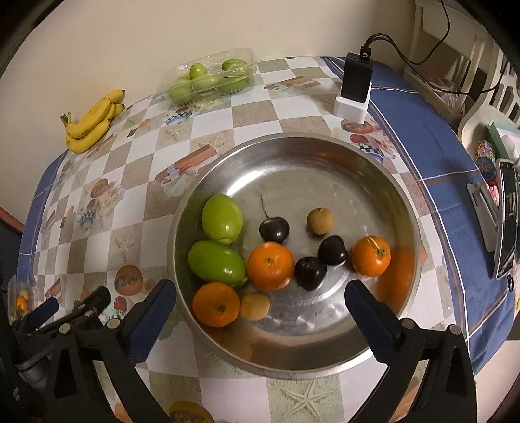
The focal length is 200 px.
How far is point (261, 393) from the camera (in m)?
0.135
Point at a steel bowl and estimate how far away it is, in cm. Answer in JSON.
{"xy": [307, 336], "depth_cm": 15.4}
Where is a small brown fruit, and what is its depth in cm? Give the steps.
Position in the image: (320, 219)
Edge pixels: (320, 207), (320, 235)
Size in the image = 235 − 207 = 28 px
Real size ≈ 2.5 cm
Distance from the camera = focal length × real size / size in the image = 200 × 2.5 / 28 = 17.9 cm
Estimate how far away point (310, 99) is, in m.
0.277
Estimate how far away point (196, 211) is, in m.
0.197
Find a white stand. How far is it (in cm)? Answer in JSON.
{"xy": [347, 109], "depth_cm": 23.3}
